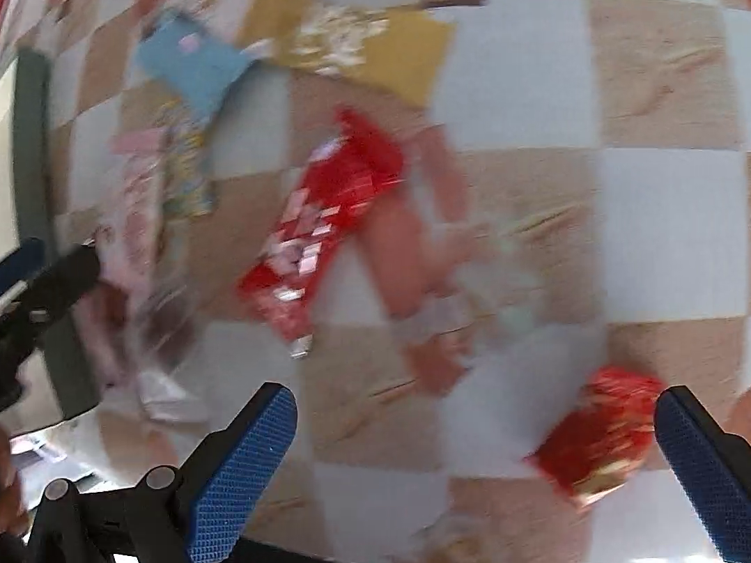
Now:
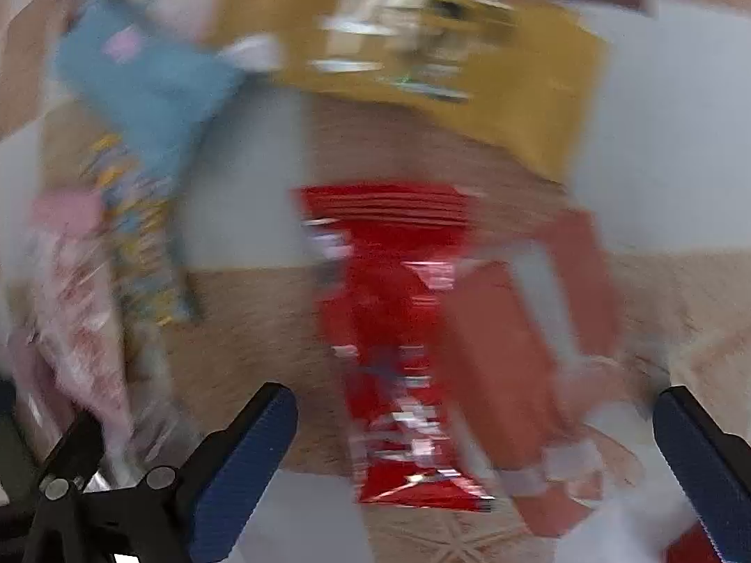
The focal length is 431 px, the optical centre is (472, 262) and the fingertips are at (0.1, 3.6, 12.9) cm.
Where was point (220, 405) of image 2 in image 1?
[215, 272]
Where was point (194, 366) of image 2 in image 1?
[204, 247]
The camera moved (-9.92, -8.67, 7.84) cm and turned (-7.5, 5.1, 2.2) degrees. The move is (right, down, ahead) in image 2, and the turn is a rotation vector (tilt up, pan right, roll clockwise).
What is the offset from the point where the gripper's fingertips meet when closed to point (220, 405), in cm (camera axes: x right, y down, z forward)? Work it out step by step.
Same point in image 1: (215, 272)
Lens distortion: too large to triangulate
Estimated depth ≈ 11.2 cm
Right of the camera ≈ -7.8 cm
Down from the camera ≈ 4.4 cm
Offset = (right, down, depth) - fingertips = (-7.8, 4.4, 11.2) - (0.1, 3.6, 12.9) = (-7.9, 0.8, -1.7) cm
Between the fingers? no
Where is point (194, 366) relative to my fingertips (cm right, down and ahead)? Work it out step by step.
Same point in image 1: (204, 247)
Lens distortion: too large to triangulate
Estimated depth ≈ 10.9 cm
Right of the camera ≈ -8.5 cm
Down from the camera ≈ 3.2 cm
Offset = (right, down, depth) - fingertips = (-8.5, 3.2, 10.9) - (0.1, 3.6, 12.9) = (-8.6, -0.4, -2.0) cm
Between the fingers? no
